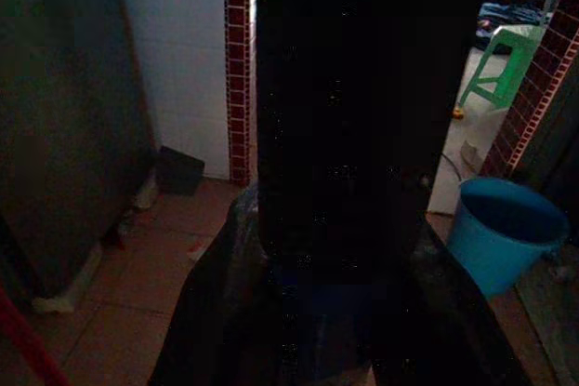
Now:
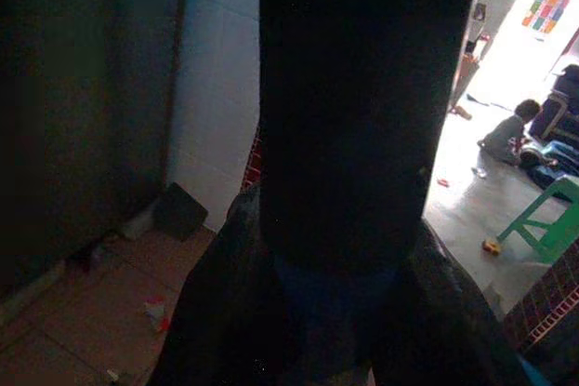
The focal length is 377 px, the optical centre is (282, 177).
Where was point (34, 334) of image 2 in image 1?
[103, 308]
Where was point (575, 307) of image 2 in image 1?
[537, 126]
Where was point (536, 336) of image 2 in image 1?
[513, 162]
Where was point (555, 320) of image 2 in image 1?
[524, 144]
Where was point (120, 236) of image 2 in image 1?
[135, 210]
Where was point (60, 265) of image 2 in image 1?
[98, 248]
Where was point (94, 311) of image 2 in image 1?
[144, 273]
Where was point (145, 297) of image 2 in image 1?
[183, 248]
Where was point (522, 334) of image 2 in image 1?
[502, 166]
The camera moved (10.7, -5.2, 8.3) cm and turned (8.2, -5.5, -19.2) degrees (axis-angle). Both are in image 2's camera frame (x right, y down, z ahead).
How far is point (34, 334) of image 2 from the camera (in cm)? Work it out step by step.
In image 1: (103, 308)
Lens distortion: small
With the camera's turn undone = (103, 308) rotated by (-8.2, 5.5, 19.2) degrees = (96, 301)
Shift in x = 96 - 34 = 62 px
Pixels from centre = 96 - 282 = -186 px
Depth = (focal length * move right - pixels from centre * move ahead) / shift = (377 * 10.7 - (-186) * 8.3) / 62 = (4033.9 - (-1543.8)) / 62 = 5577.7 / 62 = 90.0 cm
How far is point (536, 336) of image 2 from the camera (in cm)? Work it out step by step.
In image 1: (513, 162)
Lens distortion: small
With the camera's turn undone = (513, 162) rotated by (-8.2, 5.5, 19.2) degrees = (553, 306)
Shift in y = 306 - 336 = -30 px
Pixels from centre = 306 - 177 = 129 px
Depth = (focal length * move down - pixels from centre * move ahead) / shift = (377 * (-5.2) - 129 * 8.3) / (-30) = (-1960.4 - 1070.7) / (-30) = -3031.1 / (-30) = 101.0 cm
